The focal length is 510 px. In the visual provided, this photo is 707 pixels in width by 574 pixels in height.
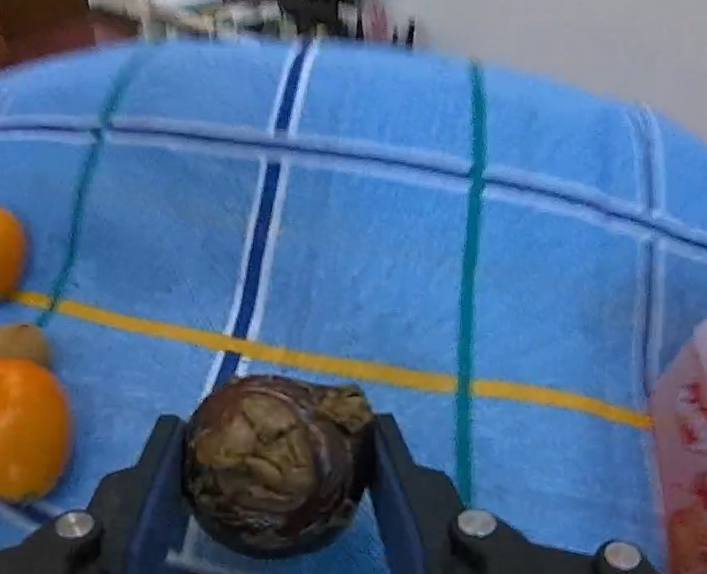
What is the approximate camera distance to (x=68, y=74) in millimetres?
207

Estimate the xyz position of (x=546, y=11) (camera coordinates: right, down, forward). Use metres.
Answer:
(0.521, -0.697, 1.098)

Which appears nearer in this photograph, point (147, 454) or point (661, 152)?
point (147, 454)

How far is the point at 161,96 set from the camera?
19.9 centimetres

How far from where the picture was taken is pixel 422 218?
188 millimetres

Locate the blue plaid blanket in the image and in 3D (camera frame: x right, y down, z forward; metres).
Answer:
[370, 232], at (0.006, -0.020, 0.186)

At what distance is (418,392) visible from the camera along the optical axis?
0.160 meters

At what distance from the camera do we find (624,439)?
6.10 inches

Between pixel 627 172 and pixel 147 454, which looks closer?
pixel 147 454

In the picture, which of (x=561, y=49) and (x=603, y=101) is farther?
(x=561, y=49)

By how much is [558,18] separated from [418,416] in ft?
4.213

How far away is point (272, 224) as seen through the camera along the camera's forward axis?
0.186m

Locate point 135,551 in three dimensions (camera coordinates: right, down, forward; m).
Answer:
(-0.033, 0.042, 0.067)

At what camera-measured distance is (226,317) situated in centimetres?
17.5

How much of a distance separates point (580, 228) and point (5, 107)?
275 mm

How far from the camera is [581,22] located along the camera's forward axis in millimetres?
1044

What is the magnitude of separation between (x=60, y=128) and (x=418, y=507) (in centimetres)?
21.4

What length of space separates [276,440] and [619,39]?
127.8cm
